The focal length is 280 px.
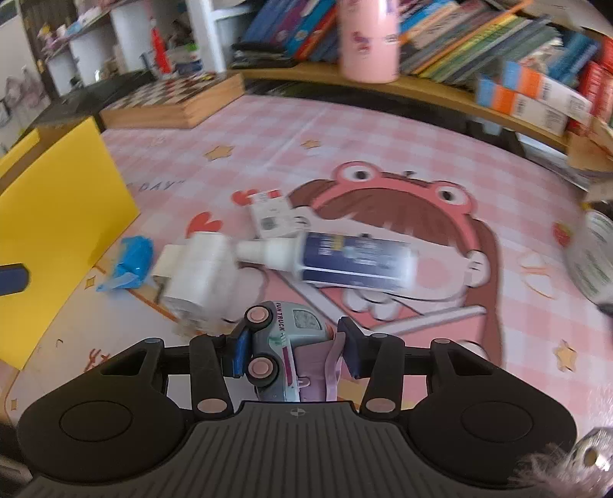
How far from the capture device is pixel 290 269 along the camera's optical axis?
18.3 cm

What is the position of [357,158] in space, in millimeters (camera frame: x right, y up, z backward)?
(65, 101, -286)

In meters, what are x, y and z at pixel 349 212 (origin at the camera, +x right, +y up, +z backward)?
(0.045, 0.035, -0.235)

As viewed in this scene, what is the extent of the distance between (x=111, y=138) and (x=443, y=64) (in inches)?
22.99

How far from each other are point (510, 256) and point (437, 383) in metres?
0.191

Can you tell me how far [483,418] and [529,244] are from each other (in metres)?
0.232

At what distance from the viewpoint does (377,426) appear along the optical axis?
4.9cm

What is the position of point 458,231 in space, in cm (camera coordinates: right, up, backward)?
(13.6, 1.9, -21.2)

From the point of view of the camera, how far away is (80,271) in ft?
0.700

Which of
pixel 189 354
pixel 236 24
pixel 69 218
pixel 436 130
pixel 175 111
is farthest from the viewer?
pixel 236 24

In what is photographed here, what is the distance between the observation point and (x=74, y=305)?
199mm

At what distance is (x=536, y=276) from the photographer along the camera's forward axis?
0.174 metres

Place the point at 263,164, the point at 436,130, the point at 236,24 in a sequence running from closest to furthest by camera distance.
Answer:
the point at 263,164
the point at 436,130
the point at 236,24

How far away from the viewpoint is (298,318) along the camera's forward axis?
12.1 centimetres

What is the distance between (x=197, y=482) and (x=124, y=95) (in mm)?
749

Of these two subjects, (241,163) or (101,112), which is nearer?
(241,163)

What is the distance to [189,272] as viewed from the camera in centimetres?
15.6

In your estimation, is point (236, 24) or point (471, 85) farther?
point (236, 24)

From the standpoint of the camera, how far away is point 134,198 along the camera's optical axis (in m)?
0.285

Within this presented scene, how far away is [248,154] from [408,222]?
0.192m

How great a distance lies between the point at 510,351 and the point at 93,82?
4.494 feet

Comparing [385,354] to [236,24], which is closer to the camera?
[385,354]

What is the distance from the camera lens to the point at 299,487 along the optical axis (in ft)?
0.116
